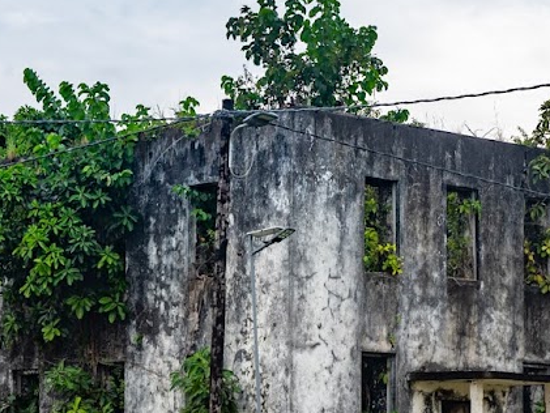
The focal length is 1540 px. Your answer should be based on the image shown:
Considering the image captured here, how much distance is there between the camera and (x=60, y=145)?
25485 millimetres

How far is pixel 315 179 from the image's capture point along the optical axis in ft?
73.4

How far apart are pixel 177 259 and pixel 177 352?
141 centimetres

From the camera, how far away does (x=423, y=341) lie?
23.3 m

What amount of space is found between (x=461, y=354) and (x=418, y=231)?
205 cm

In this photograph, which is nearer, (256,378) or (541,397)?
(256,378)

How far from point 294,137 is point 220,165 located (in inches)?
55.1

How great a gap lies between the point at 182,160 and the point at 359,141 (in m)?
2.79

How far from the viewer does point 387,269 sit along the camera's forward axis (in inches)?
908

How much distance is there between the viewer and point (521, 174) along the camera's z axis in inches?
998

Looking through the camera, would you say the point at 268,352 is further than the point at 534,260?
No

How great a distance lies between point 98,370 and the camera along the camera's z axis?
81.4 ft

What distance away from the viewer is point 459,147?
24.4 m

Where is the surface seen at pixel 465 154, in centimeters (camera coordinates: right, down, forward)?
(305, -82, 2449)

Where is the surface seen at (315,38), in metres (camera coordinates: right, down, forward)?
(0.68, -2.82, 25.67)

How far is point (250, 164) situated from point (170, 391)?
3648 mm

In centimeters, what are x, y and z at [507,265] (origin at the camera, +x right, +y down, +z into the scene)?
(378, 97, 2494)

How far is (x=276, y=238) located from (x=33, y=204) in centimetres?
538

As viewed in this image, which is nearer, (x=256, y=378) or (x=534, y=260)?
(x=256, y=378)

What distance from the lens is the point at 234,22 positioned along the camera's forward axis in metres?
26.3

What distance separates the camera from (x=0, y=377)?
2644 centimetres
